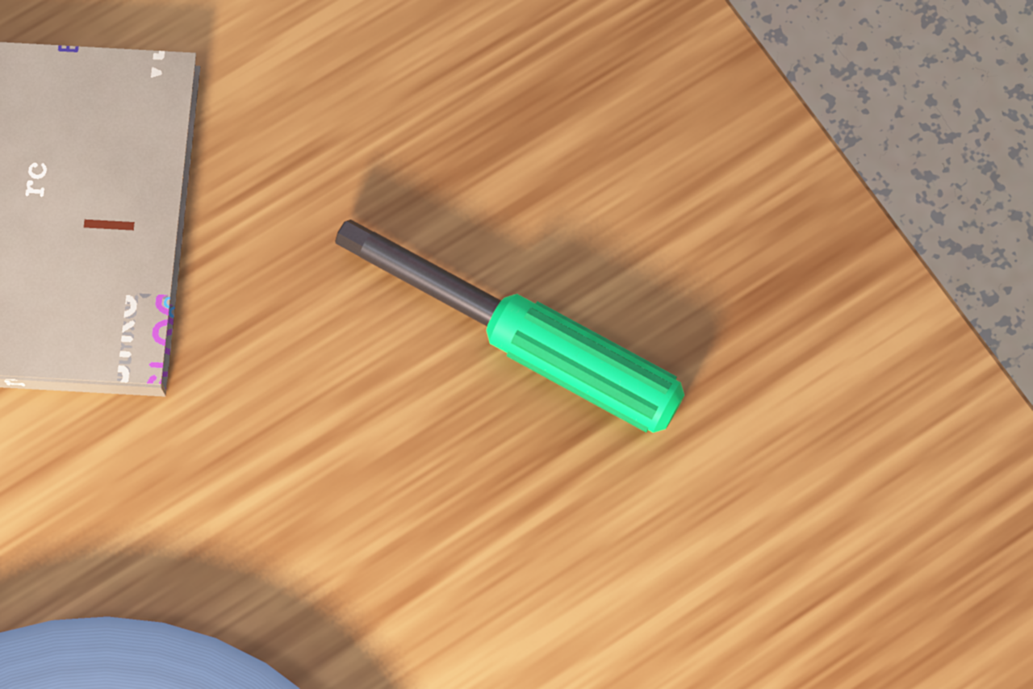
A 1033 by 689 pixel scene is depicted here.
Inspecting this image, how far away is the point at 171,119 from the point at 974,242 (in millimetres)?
833

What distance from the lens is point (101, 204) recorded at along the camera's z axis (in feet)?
2.342

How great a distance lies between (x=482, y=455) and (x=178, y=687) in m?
0.124

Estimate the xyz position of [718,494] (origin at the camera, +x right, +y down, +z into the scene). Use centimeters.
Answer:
(6.7, 4.9, 70.0)

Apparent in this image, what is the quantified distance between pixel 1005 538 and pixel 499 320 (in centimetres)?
18.1

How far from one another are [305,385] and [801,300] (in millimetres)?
170

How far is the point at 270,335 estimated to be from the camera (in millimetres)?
714

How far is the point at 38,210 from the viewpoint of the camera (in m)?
0.713

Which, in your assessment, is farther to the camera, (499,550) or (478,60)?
(478,60)

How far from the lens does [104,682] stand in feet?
2.190

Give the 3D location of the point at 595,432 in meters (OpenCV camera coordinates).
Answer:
(0.026, 0.029, 0.706)

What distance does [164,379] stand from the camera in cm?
70.8

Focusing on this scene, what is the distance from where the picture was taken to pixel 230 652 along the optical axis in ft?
2.180

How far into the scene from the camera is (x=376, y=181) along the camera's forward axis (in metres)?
0.730

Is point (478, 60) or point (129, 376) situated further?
point (478, 60)

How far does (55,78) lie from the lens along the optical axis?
726 mm
